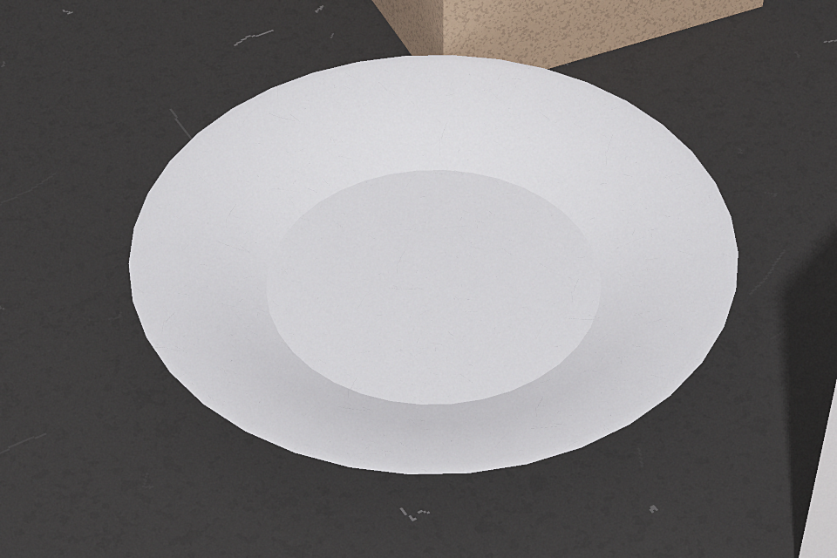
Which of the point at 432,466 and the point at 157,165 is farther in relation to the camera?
the point at 157,165

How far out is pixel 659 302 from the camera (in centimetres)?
49.7

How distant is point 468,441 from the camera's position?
0.460 m

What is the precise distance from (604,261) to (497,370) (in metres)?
0.052

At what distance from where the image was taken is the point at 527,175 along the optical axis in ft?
1.788

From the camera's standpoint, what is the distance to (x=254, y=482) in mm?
470

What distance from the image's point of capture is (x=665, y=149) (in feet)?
1.749

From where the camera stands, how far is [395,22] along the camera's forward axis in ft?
1.973

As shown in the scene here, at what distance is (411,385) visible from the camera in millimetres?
488

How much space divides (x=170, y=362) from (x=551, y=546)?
0.109 meters

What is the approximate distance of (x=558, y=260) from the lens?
521 mm

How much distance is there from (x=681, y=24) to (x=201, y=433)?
0.224 m

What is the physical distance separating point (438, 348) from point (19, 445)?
4.48 inches

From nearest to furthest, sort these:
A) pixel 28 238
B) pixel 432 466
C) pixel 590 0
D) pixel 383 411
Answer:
pixel 432 466 < pixel 383 411 < pixel 28 238 < pixel 590 0

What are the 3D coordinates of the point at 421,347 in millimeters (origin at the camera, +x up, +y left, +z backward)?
(-19, -1, -498)

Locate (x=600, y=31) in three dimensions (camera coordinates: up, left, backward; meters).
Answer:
(0.079, -0.058, -0.588)

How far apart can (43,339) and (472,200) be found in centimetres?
13.0

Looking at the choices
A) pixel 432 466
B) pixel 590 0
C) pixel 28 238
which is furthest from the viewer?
pixel 590 0

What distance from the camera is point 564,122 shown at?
0.549 metres

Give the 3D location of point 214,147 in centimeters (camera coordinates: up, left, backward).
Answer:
(3.8, 6.0, -53.8)

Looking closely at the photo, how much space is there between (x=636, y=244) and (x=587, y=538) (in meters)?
0.099

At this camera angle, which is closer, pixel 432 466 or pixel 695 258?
pixel 432 466
